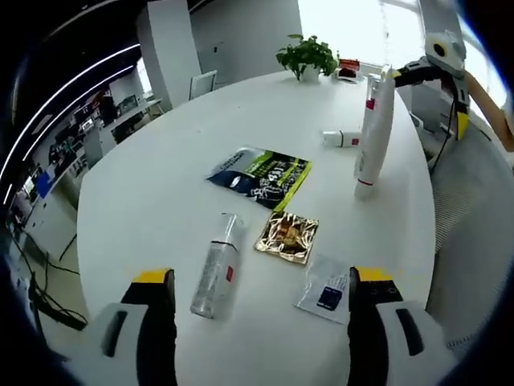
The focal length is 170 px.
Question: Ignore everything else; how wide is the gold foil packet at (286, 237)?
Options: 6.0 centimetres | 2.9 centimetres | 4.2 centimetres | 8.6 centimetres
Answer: 6.0 centimetres

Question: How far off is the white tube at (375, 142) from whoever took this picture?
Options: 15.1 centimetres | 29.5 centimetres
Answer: 15.1 centimetres

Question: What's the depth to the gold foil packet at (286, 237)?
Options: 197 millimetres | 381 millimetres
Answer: 197 millimetres

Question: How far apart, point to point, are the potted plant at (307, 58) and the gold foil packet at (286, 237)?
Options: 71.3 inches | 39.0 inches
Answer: 39.0 inches

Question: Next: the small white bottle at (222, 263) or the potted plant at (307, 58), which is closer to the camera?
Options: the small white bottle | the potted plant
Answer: the small white bottle

